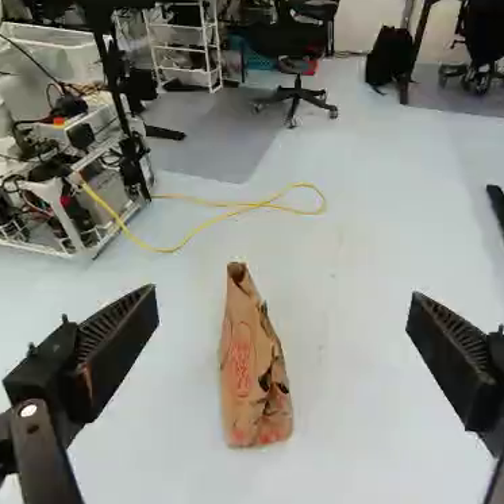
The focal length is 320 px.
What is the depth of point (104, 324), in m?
0.139
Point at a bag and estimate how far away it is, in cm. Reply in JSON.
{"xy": [257, 400], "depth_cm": 69.9}
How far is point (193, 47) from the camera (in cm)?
284.9
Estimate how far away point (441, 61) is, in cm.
350.9
